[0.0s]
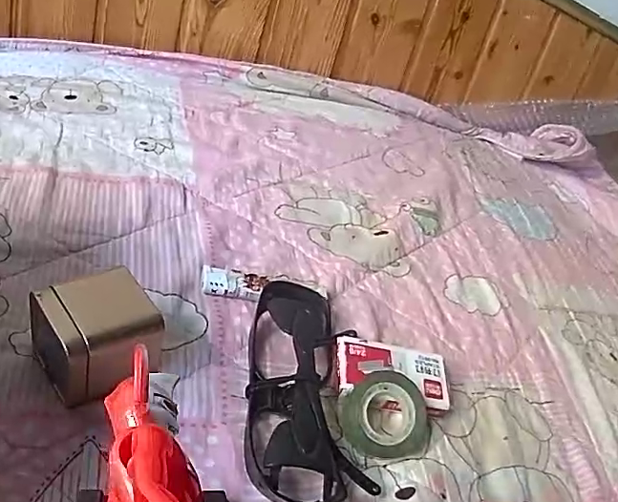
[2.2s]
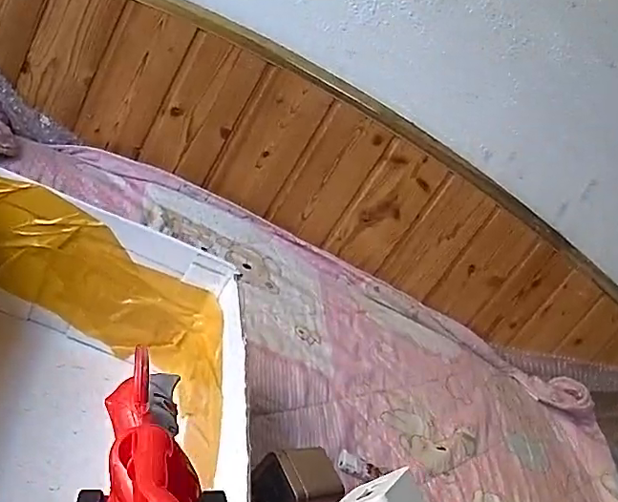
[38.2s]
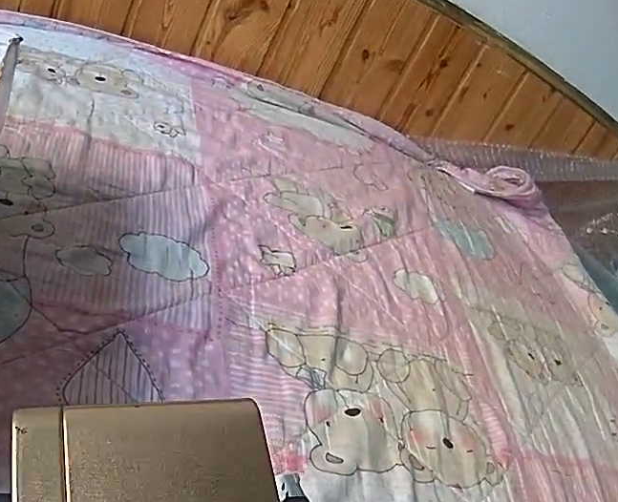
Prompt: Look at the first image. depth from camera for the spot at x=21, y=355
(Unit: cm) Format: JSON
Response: {"value_cm": 27.6}

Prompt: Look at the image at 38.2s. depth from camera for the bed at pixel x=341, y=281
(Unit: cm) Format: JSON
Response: {"value_cm": 50.8}

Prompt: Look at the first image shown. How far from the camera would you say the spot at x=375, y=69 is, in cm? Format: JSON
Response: {"value_cm": 70.0}

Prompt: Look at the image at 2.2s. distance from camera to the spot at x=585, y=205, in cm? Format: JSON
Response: {"value_cm": 83.2}

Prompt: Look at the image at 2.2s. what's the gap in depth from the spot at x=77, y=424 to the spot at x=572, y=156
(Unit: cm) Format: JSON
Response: {"value_cm": 41.9}

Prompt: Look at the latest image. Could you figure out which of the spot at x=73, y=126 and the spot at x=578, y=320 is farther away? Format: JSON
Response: {"value": "spot at x=578, y=320"}

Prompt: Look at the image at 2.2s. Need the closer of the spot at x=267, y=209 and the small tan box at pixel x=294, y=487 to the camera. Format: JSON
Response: {"value": "small tan box at pixel x=294, y=487"}

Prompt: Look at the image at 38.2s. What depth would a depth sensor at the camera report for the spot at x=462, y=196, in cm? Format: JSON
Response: {"value_cm": 85.7}

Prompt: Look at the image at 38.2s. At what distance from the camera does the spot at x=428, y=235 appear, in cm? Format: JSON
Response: {"value_cm": 67.8}

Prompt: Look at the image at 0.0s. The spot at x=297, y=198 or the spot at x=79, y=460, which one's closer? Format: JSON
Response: {"value": "spot at x=79, y=460"}

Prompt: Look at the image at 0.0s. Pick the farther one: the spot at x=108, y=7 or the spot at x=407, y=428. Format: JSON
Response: {"value": "spot at x=108, y=7"}

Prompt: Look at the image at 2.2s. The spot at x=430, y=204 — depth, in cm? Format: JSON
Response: {"value_cm": 80.6}

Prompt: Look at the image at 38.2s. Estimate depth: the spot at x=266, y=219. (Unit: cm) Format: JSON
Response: {"value_cm": 52.7}

